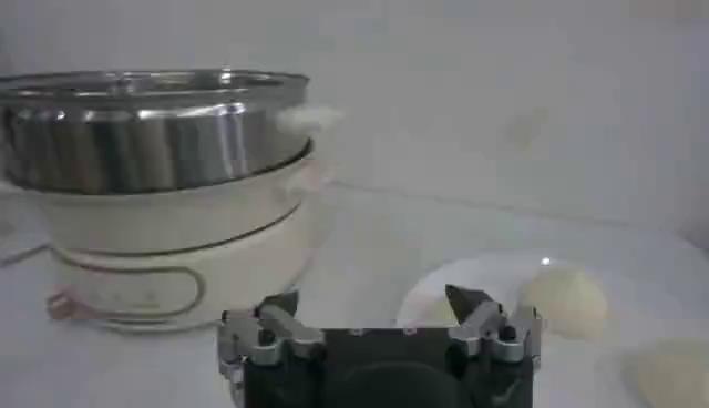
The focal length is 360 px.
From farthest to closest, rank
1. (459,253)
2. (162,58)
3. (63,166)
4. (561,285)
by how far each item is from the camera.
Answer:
(162,58), (459,253), (561,285), (63,166)

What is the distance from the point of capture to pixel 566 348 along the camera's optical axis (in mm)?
318

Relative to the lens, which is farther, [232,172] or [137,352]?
[137,352]

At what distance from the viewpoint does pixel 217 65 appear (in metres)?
0.68

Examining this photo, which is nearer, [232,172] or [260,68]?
[232,172]

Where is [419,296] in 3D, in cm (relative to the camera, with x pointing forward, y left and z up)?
(36.1, -6.2, -8.7)

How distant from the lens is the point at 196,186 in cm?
29.2

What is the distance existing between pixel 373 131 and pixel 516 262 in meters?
0.33

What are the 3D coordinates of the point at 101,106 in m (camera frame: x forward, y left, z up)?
(0.252, 0.181, 0.072)

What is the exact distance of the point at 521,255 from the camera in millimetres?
440

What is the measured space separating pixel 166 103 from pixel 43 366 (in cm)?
26.8

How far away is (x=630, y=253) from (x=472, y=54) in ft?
1.16

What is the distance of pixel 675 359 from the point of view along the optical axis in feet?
1.00

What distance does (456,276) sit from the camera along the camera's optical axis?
1.310ft

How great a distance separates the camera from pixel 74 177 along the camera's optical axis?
0.27m

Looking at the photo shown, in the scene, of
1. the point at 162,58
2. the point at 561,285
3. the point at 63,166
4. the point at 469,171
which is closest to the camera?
the point at 63,166

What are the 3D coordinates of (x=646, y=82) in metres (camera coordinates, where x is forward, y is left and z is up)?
(0.503, -0.408, 0.178)

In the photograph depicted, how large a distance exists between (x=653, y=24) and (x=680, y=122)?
0.471 ft

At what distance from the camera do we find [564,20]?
49.9cm

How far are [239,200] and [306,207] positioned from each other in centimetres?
10.4

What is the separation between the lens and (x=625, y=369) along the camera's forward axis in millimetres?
297

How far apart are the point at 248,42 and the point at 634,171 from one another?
26.52 inches

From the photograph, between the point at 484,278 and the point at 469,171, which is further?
the point at 469,171
